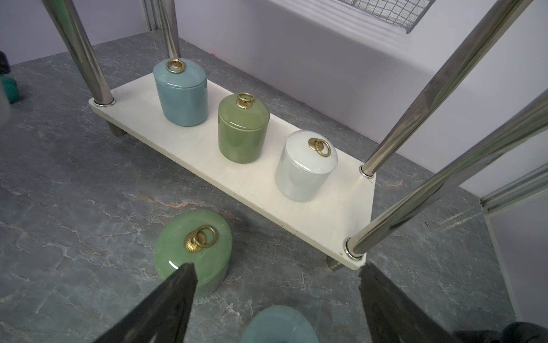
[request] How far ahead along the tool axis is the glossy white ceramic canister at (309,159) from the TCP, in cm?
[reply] Estimated 16.1 cm.
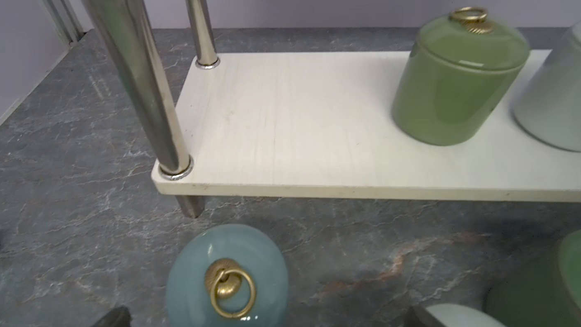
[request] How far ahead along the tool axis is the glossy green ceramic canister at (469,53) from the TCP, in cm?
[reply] Estimated 14.8 cm.
